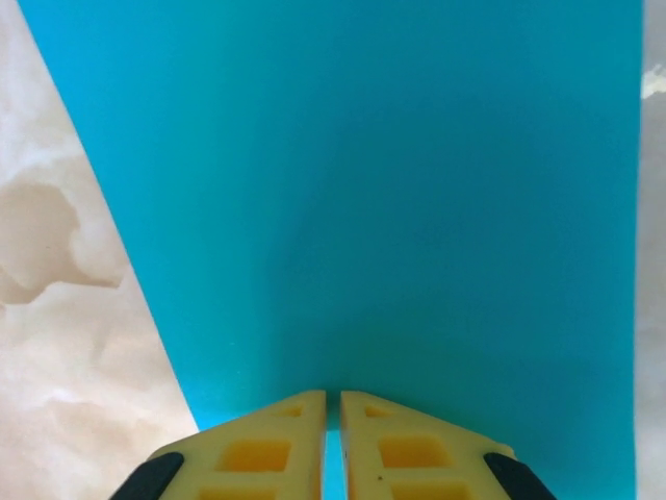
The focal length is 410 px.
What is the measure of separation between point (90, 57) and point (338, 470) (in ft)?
0.333

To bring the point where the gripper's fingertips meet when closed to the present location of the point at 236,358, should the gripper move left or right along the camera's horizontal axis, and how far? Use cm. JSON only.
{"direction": "left", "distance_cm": 2.2}

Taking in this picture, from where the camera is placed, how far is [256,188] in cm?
7.7

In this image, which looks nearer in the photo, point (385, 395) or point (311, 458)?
point (311, 458)

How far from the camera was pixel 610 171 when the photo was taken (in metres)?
0.066

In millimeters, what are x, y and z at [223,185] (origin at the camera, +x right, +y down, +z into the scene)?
(-21, -13, 78)

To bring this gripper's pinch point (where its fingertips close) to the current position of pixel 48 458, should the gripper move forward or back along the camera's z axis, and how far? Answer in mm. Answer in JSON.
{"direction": "forward", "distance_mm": 23}

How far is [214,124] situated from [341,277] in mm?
37

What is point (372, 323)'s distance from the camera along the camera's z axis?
0.083 m

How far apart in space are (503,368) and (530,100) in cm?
5.0

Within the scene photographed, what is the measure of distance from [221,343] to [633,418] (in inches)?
3.38

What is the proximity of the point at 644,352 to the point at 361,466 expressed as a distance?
0.057 metres

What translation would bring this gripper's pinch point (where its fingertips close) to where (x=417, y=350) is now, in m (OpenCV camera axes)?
(0.016, -0.016, -0.011)

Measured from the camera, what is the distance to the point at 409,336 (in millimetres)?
82

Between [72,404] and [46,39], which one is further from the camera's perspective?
[72,404]

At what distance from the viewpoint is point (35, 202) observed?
0.087 m

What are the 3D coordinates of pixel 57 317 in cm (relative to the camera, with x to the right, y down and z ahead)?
(-6.6, 1.5, 9.7)

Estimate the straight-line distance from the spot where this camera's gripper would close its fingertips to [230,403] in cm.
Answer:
2.5

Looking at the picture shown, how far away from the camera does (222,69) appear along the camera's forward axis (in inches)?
2.78

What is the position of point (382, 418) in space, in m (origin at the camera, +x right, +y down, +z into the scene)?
(0.009, 0.030, 0.075)

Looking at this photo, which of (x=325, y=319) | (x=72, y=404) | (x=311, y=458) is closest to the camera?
(x=311, y=458)

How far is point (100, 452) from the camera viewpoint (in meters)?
0.112

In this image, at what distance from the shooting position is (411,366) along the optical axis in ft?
0.276

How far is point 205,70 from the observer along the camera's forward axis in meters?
0.071

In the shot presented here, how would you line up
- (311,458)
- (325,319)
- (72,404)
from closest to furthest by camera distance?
(311,458) < (325,319) < (72,404)

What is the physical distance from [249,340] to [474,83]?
66 millimetres

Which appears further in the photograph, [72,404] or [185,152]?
[72,404]
